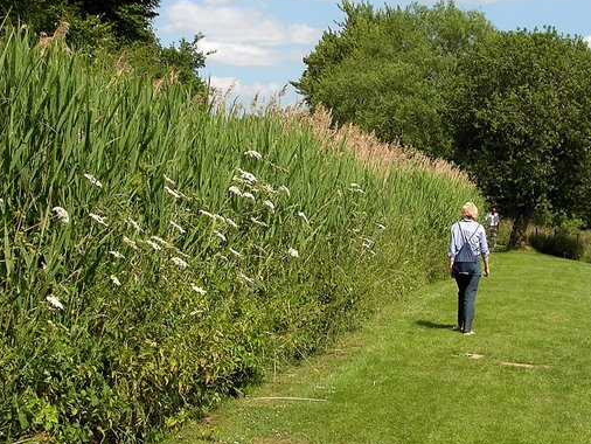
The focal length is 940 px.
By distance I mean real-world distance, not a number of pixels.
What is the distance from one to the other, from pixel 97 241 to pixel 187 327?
140cm

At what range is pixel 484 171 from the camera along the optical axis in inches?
1663

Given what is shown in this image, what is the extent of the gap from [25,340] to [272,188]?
5.19 meters

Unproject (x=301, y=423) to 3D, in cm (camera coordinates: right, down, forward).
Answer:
(6, 188, 880)

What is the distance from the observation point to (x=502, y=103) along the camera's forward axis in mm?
41394

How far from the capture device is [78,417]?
653cm

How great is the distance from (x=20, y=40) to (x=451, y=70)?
1720 inches

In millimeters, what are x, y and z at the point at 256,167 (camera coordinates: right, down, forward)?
(-444, -624, 10763)

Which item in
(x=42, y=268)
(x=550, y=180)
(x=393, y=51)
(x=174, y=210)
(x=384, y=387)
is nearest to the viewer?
(x=42, y=268)

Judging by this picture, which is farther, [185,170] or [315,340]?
[315,340]

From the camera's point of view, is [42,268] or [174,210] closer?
[42,268]

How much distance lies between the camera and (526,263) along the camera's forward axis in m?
30.9

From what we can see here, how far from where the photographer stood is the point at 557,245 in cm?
4247

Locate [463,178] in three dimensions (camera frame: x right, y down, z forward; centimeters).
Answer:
(587, -153, 3248)

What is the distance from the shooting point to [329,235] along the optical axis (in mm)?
13042

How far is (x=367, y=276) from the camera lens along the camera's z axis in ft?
49.2

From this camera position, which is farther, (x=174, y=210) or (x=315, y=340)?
(x=315, y=340)

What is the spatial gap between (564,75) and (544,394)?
33565 millimetres

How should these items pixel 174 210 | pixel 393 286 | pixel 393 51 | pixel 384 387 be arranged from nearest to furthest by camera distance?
pixel 174 210 < pixel 384 387 < pixel 393 286 < pixel 393 51

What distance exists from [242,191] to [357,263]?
15.7 feet

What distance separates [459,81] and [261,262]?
3565 centimetres

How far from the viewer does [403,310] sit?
1692 centimetres

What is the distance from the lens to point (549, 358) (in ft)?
41.8
